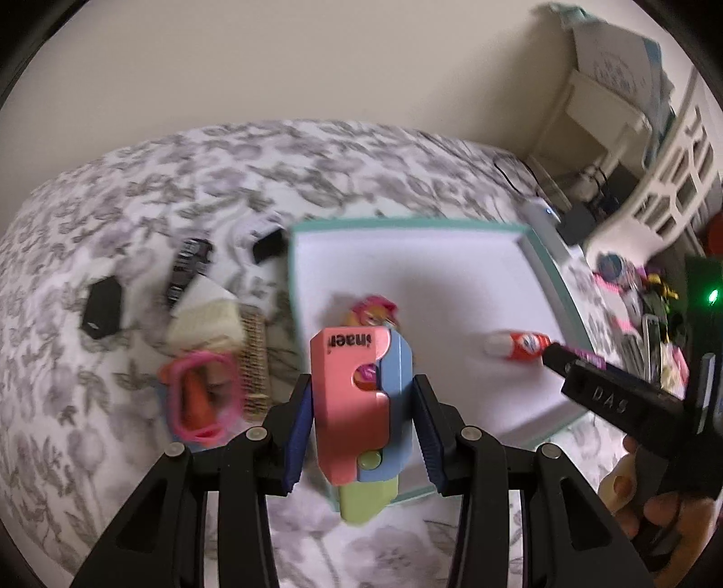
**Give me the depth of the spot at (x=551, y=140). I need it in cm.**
approximately 45.2 centimetres

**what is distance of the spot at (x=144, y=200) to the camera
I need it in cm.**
approximately 26.5 centimetres

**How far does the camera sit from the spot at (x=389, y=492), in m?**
approximately 0.107 metres

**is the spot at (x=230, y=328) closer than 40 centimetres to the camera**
yep

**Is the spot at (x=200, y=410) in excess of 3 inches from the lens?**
yep

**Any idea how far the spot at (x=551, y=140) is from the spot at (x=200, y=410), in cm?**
approximately 79.5 centimetres

